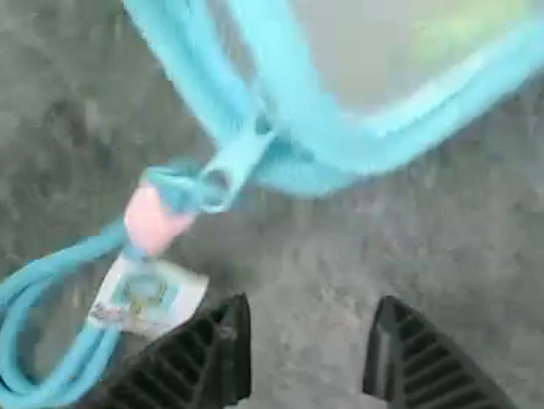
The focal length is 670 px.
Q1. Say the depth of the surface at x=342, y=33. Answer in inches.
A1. It's roughly 8.8 inches from the lens.

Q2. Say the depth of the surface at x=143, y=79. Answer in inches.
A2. It's roughly 9.1 inches from the lens.

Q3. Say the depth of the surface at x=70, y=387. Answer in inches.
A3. It's roughly 8.9 inches from the lens.

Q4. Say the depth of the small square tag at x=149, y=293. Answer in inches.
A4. It's roughly 8.9 inches from the lens.

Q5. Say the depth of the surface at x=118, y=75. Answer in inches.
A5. It's roughly 9.1 inches from the lens.

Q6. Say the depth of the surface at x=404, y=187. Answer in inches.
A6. It's roughly 9.2 inches from the lens.

